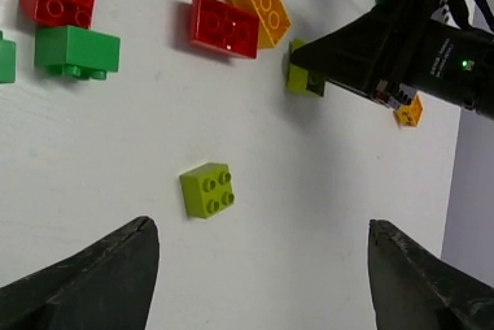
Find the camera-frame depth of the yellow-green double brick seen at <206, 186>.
0.356 m
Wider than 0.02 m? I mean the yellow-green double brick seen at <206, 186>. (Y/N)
Y
